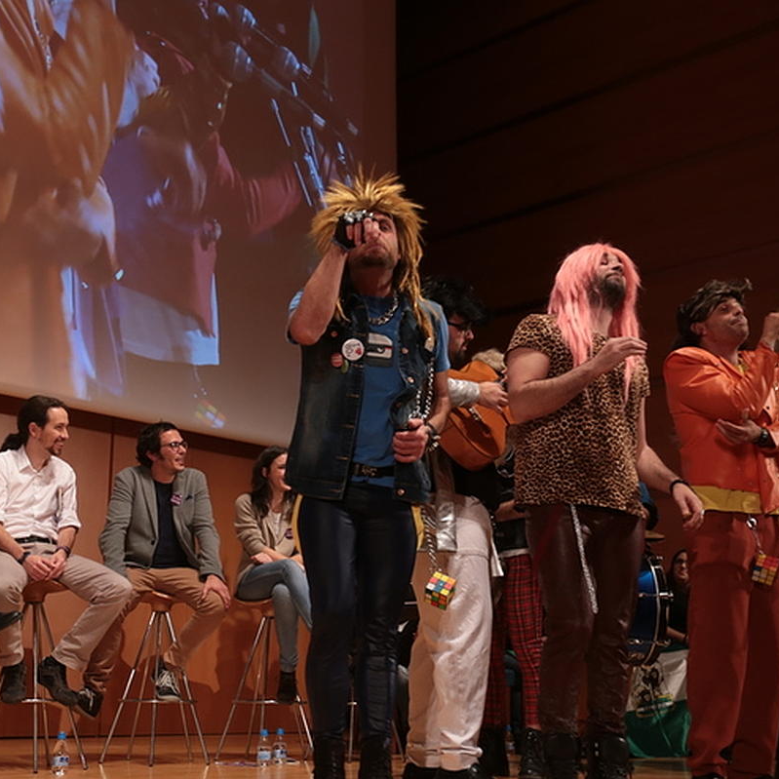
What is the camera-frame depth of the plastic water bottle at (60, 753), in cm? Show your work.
Edge pixels: (64, 731), (59, 775)
Real span across the line of sight: about 16.3 cm
Apparent span = sqrt((64 - 59)^2 + (775 - 731)^2) = 44 px
Focal length: about 1080 px
Depth = focal length * real span / apparent span = 1080 * 16.3 / 44 = 400.1 cm
